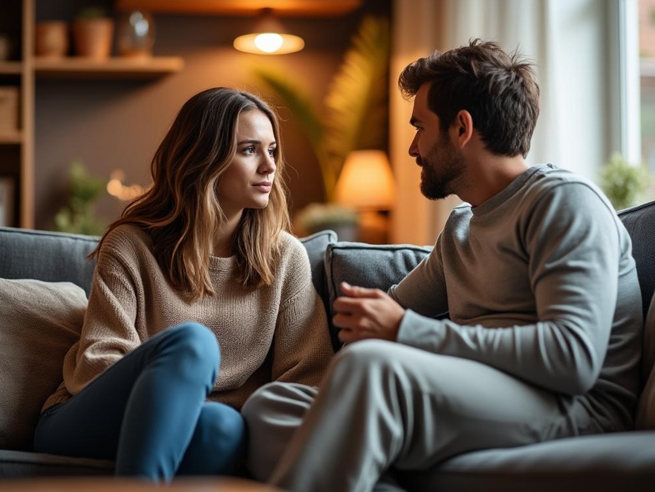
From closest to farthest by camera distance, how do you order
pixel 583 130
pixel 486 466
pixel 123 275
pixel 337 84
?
1. pixel 486 466
2. pixel 123 275
3. pixel 583 130
4. pixel 337 84

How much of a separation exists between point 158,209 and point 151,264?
0.17 m

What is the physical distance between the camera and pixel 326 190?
4.95m

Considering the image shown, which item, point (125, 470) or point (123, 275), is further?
point (123, 275)

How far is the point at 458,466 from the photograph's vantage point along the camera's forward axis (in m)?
1.45

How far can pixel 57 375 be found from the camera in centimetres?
196

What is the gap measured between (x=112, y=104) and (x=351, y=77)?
4.56ft

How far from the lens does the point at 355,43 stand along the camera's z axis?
195 inches

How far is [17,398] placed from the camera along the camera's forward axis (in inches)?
74.6

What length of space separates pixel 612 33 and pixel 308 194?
1972 millimetres

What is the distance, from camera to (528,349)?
4.73ft

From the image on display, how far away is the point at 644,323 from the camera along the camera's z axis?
1706 mm

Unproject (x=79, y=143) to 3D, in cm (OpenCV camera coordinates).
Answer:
(-142, -58, 473)

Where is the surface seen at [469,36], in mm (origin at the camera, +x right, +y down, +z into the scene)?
(677, -998, 3953)

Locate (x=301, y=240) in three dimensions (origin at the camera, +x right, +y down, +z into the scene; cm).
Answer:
(-7, -1, 230)

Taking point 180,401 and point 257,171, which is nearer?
point 180,401

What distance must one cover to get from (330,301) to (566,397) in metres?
0.77

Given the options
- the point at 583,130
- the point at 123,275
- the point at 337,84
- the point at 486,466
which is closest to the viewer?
the point at 486,466

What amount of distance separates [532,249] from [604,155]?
95.1 inches

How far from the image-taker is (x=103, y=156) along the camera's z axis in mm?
4748

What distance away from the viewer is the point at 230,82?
4849mm

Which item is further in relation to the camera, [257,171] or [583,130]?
[583,130]

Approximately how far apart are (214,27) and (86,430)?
355 cm
